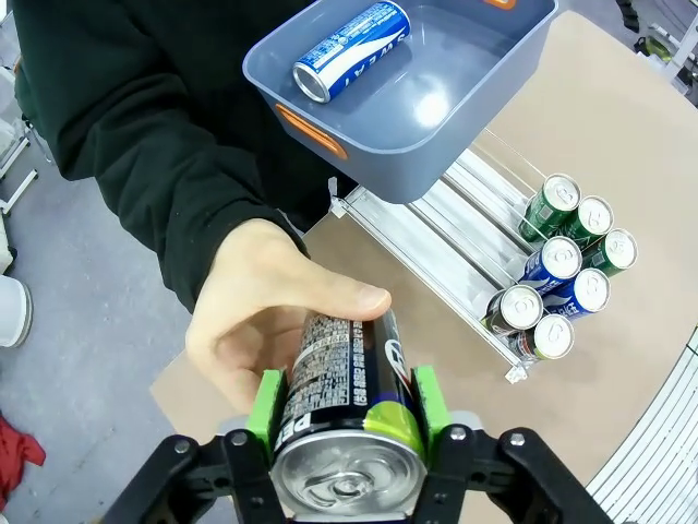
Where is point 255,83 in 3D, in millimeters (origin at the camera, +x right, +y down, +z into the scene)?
(-81, -153, 302)

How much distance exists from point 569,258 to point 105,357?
1832 millimetres

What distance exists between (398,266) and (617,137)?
0.494 meters

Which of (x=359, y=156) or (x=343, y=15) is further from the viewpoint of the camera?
(x=343, y=15)

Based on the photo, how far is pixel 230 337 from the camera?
199mm

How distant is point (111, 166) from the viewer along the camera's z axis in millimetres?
290

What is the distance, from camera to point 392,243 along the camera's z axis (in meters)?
0.587

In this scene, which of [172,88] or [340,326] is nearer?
[340,326]

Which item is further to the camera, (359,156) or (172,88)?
(172,88)

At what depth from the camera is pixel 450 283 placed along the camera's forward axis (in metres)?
0.560

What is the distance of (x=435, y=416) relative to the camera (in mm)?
116

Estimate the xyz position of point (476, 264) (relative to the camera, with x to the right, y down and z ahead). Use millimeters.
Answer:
(186, 0, 564)

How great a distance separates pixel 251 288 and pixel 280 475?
0.104 meters

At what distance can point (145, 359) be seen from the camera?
4.931ft

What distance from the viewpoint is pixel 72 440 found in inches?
56.36

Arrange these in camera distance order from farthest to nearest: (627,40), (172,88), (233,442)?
(627,40) → (172,88) → (233,442)

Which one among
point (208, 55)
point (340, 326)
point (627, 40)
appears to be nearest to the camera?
point (340, 326)

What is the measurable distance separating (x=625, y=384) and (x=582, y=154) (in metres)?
0.396

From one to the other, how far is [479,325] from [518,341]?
0.243 feet

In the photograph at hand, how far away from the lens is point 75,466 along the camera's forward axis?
55.01 inches

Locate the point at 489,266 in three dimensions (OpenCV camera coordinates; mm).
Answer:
(205, 3, 558)

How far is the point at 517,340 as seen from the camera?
47.7 centimetres

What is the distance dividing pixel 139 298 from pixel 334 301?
1704 millimetres
